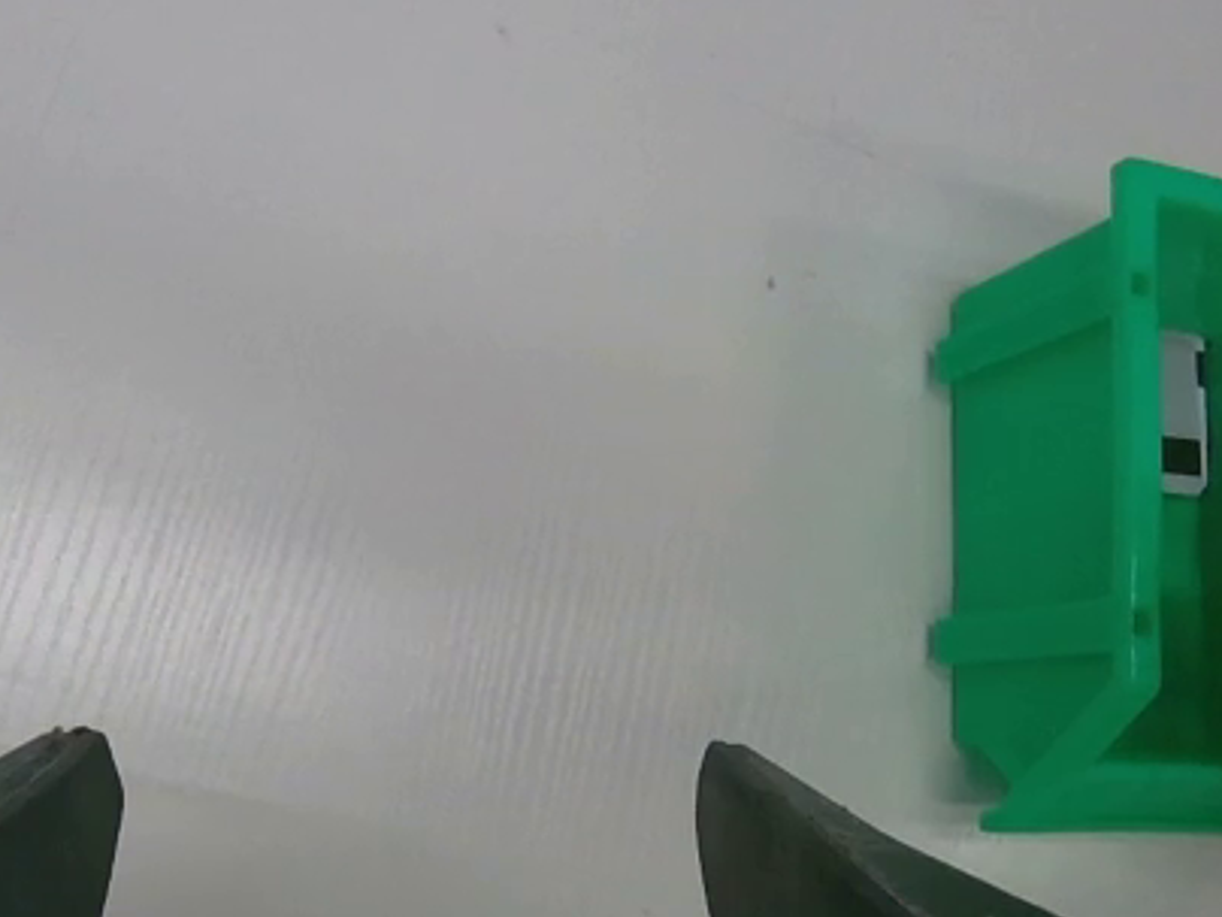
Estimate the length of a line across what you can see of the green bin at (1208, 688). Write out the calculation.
Real size ≈ 18.3 cm
Edges: (1164, 167), (1164, 827)
Apparent size = 827 − 167 = 660 px
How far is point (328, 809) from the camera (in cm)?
31.1
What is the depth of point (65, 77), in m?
0.312
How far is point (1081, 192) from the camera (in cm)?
40.2
